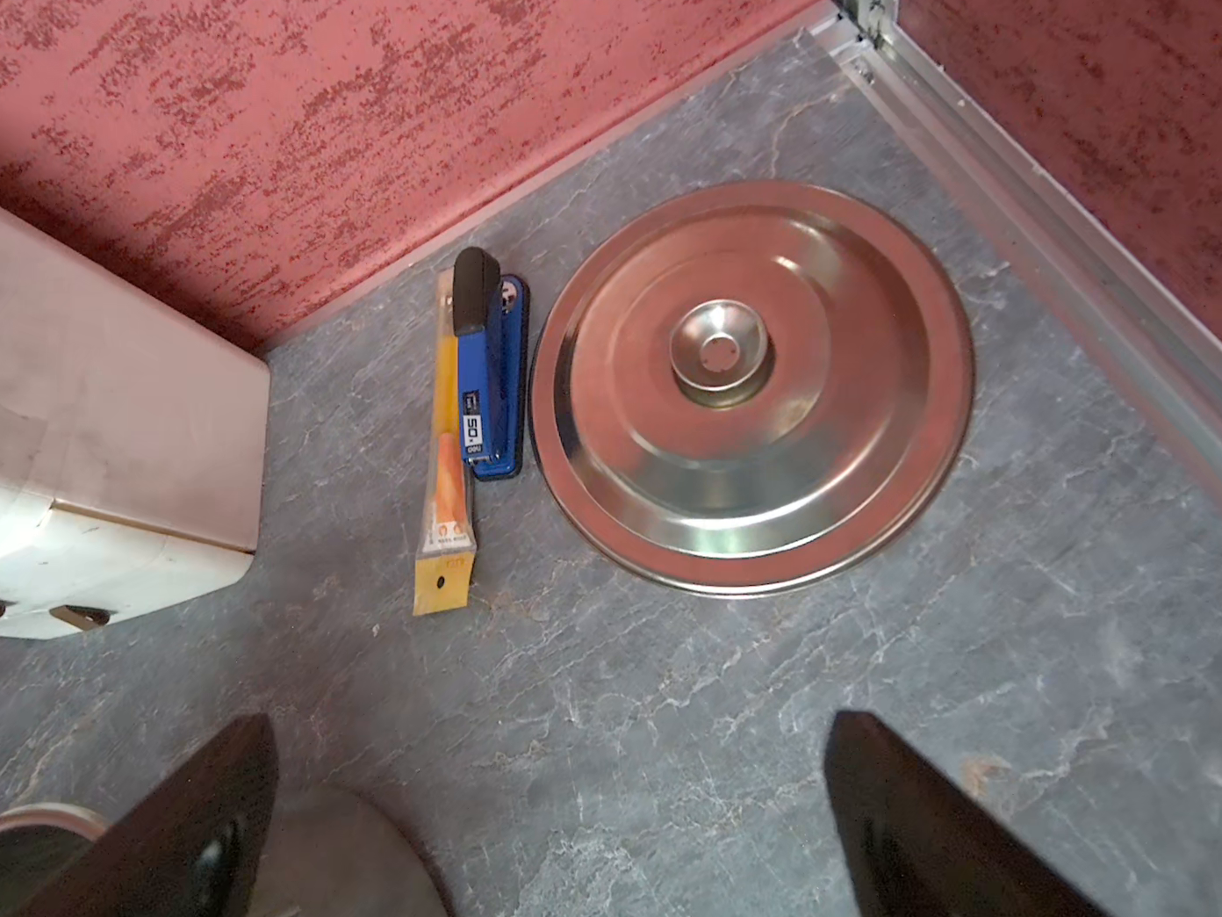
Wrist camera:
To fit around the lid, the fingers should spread 26 cm.
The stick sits 42 cm from the camera.
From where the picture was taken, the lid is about 34 cm away.
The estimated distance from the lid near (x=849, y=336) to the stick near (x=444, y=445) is 27 cm.
